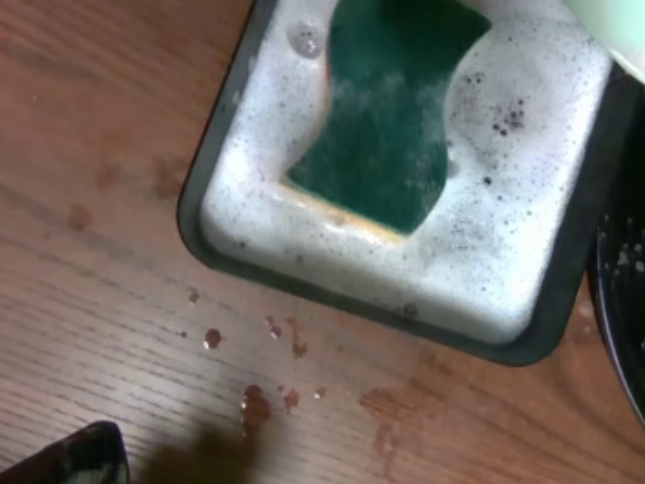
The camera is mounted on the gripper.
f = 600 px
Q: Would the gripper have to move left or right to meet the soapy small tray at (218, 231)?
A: left
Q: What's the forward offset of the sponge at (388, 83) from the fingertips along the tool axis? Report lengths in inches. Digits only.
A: 8.3
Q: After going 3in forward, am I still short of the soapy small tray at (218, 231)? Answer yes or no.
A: yes
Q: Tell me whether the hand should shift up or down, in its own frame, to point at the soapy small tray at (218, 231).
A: down
